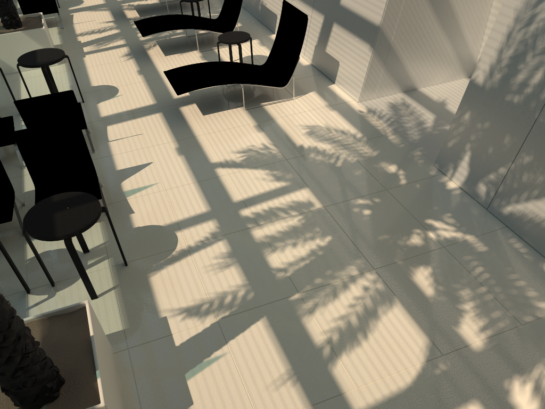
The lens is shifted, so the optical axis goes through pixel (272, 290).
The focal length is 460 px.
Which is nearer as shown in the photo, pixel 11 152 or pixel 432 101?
pixel 11 152

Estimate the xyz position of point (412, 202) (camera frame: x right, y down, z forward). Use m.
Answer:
(1.61, -1.02, 5.36)

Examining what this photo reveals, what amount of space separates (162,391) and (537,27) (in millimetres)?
4783

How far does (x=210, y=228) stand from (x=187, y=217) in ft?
1.15

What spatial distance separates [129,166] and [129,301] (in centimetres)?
248

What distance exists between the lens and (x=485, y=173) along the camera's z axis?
516 cm

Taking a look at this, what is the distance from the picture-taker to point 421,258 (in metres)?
4.72

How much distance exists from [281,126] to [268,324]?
3.69 m

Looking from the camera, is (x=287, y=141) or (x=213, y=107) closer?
(x=287, y=141)

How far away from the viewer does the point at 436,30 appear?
22.3 ft

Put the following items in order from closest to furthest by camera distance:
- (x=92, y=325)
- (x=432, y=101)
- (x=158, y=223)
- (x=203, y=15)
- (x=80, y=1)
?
(x=92, y=325), (x=158, y=223), (x=432, y=101), (x=203, y=15), (x=80, y=1)

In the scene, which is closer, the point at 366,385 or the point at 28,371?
the point at 28,371

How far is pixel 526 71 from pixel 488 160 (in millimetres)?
915

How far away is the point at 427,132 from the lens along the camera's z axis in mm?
6441

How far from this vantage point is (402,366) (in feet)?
12.6

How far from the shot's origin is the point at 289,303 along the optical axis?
4366 millimetres

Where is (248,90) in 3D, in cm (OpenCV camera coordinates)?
(-40, -328, 760)

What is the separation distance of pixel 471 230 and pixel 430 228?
1.38ft

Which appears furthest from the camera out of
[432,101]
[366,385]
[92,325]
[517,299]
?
[432,101]

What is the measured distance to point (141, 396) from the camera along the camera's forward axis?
12.3 ft

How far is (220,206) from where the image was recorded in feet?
17.9

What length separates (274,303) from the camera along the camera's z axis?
4373 millimetres

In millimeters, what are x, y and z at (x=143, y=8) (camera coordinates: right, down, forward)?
(-3025, -6636, 10922)
